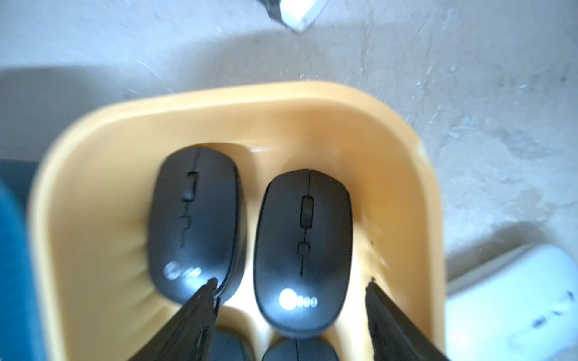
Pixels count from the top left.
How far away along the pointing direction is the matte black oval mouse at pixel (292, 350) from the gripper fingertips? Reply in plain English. In the gripper's forward direction, the gap from the tips to the matte black oval mouse at pixel (292, 350) measures 0.3 inches.
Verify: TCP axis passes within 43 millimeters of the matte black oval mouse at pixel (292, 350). no
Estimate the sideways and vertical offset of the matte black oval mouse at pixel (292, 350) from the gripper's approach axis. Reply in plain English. In gripper coordinates, pointing the fingers straight at the matte black oval mouse at pixel (292, 350) calls for a shift of 0.1 inches right and 2.4 inches down.
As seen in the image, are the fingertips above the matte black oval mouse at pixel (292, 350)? Yes.
